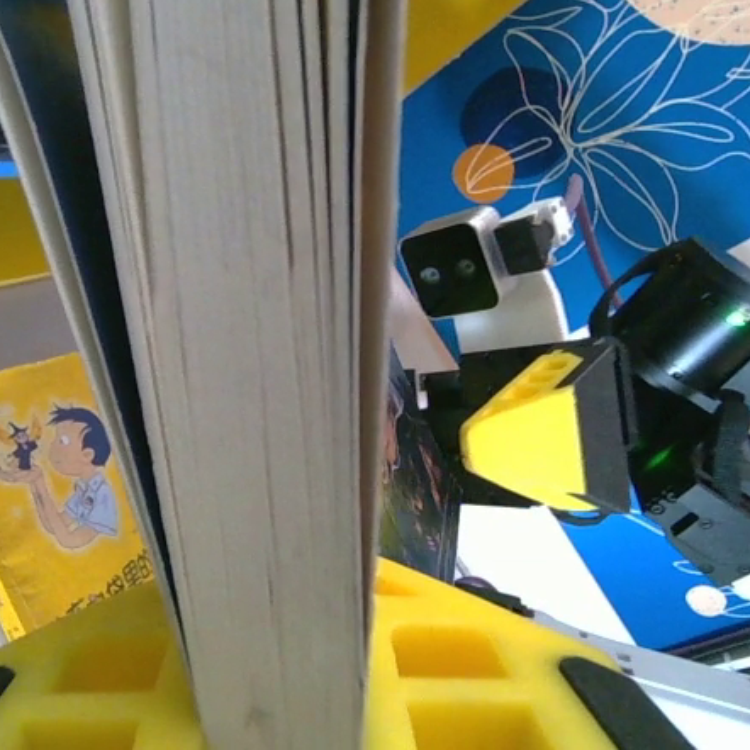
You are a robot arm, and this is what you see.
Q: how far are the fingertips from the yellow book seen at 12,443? 13.1 in
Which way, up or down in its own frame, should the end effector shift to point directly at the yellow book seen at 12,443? down
